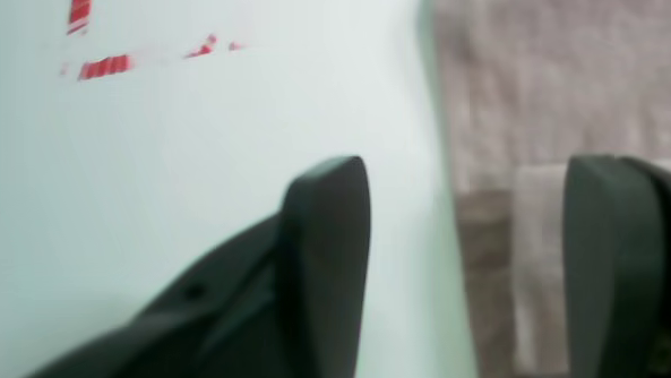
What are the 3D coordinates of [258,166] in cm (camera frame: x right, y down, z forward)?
(-2.4, -0.7, 21.6)

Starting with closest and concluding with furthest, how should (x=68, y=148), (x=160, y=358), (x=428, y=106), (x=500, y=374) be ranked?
(x=160, y=358), (x=500, y=374), (x=428, y=106), (x=68, y=148)

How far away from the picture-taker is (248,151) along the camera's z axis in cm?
22.1

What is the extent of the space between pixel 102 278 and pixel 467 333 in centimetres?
12.9

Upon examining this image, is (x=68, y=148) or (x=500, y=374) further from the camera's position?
(x=68, y=148)

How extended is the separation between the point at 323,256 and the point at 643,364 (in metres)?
0.051

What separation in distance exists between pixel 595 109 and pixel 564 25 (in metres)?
0.032

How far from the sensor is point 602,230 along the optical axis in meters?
0.085

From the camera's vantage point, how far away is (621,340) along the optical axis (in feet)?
0.256

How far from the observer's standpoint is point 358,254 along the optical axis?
0.116 m

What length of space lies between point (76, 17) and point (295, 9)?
0.103m

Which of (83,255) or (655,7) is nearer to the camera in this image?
(655,7)

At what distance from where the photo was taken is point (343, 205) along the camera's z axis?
4.34 inches

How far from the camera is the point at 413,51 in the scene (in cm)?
20.7

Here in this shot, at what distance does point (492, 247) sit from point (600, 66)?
64 mm

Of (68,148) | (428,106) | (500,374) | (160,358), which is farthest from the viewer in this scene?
(68,148)

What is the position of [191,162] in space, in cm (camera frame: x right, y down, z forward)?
(-4.7, -0.8, 23.0)

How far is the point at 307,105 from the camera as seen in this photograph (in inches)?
8.56

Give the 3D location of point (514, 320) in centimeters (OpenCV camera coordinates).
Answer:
(4.7, 3.5, 15.5)

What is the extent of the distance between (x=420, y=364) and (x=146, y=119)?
0.466 feet

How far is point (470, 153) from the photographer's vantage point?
18.1 cm

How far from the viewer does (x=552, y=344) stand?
13.8 centimetres

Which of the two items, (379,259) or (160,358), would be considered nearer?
(160,358)
